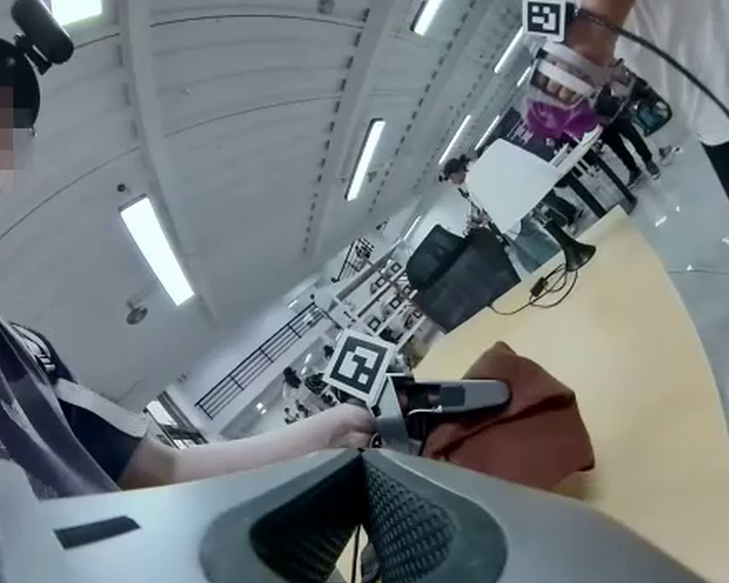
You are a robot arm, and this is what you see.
Judging by eye, the spot at column 423, row 267 is 1.23 m from the camera.
From where the picture was taken, the spot at column 235, row 279 is about 3.32 m away.
Between the spot at column 360, row 317 and the spot at column 263, row 214, the greater distance from the camera belongs to the spot at column 360, row 317.
